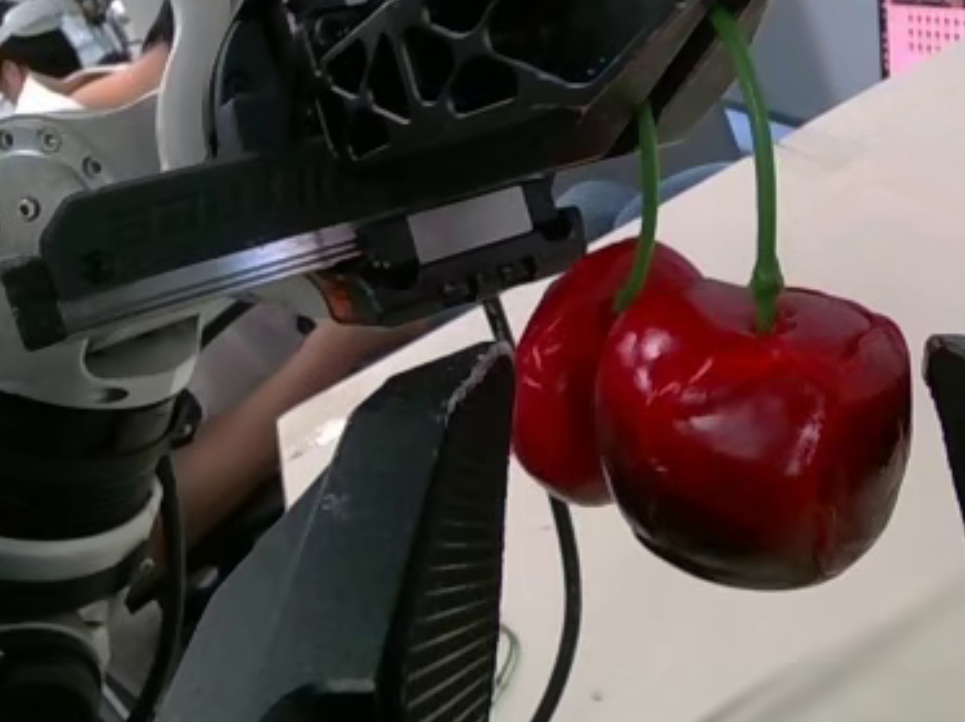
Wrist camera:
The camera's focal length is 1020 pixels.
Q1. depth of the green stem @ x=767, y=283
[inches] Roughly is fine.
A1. around 4 in

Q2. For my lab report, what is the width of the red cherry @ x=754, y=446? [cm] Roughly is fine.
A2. around 3 cm

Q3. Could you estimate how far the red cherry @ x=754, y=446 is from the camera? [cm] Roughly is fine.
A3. around 8 cm

